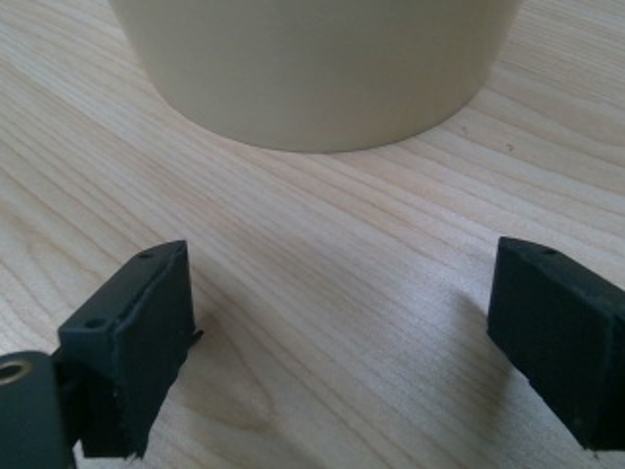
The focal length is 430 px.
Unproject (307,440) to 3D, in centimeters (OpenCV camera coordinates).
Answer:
(-0.1, 4.4, 9.1)

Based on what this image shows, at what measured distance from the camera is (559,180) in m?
0.13

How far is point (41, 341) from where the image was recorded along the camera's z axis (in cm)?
10.1

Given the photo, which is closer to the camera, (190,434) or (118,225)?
(190,434)

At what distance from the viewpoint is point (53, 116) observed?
13.7 centimetres

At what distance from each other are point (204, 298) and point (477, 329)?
0.223 ft

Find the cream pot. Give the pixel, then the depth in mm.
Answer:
(313, 69), 105 mm

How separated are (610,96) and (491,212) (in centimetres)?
6.9

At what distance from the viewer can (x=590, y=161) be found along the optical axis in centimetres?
13.0

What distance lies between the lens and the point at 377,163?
12.9cm

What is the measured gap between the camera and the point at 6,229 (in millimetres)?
116

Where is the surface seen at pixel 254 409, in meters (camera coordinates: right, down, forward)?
(-0.013, 0.039, 0.094)

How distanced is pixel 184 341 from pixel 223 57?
70mm

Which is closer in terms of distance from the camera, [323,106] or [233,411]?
[233,411]

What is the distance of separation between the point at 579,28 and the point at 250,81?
0.13 m

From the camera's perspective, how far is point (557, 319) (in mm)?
69

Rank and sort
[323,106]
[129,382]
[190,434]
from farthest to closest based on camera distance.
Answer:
[323,106] > [190,434] > [129,382]

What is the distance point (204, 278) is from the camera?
0.11 meters
